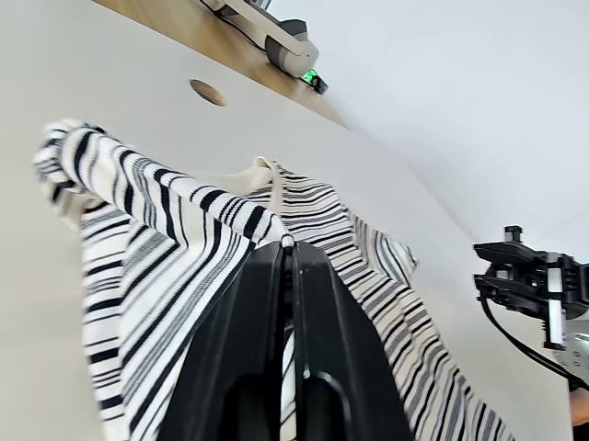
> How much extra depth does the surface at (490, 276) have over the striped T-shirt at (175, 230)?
About 9.5 centimeters.
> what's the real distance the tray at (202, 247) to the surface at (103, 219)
Not in the image.
